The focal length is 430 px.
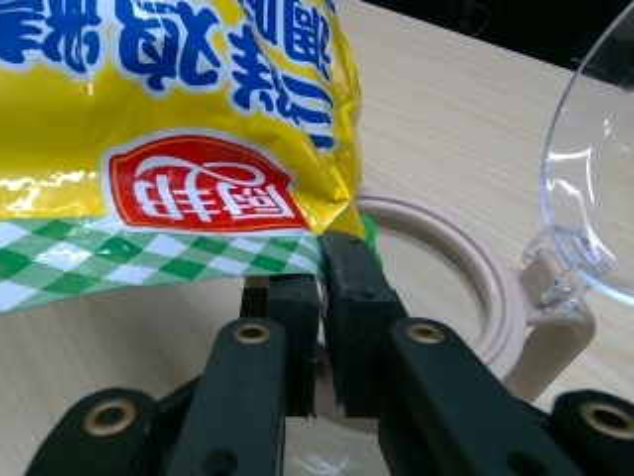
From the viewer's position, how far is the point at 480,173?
33.6 centimetres

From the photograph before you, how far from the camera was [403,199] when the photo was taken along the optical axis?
153mm

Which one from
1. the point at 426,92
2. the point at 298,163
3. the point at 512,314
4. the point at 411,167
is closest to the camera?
the point at 298,163

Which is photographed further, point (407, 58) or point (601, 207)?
point (407, 58)

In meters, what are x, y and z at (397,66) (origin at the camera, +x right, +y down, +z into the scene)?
(0.084, -0.182, 0.465)

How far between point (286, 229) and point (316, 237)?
0.037ft

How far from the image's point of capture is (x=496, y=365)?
0.357 feet

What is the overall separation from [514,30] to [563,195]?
189.9 cm

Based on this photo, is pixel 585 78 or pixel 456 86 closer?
pixel 585 78

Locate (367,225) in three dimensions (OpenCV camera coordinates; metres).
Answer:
(0.017, -0.004, 0.147)

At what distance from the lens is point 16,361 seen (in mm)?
189

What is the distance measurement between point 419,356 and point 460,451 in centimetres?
1.8

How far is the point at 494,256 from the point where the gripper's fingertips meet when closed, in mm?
61

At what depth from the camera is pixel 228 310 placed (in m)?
0.22

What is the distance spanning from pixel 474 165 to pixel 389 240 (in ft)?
0.71

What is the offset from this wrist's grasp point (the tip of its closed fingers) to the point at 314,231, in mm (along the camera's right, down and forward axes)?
(1, -8, -6)

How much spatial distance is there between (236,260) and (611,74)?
0.12 metres

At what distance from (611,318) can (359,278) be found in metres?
0.22

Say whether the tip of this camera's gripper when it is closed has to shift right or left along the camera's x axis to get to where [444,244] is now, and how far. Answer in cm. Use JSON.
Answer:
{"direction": "right", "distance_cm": 4.3}

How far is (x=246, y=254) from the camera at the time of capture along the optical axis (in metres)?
0.09

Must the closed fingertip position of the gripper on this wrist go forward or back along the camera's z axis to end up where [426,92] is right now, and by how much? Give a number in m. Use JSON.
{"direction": "forward", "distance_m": 0.314}

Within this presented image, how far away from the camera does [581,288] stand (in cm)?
12.4

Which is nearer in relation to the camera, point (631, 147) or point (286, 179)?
point (286, 179)

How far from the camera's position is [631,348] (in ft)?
0.77

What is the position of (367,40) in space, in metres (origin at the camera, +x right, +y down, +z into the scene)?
(0.059, -0.233, 0.514)

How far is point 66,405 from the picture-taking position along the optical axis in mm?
178

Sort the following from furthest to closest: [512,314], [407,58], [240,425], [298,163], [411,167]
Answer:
[407,58] → [411,167] → [512,314] → [298,163] → [240,425]
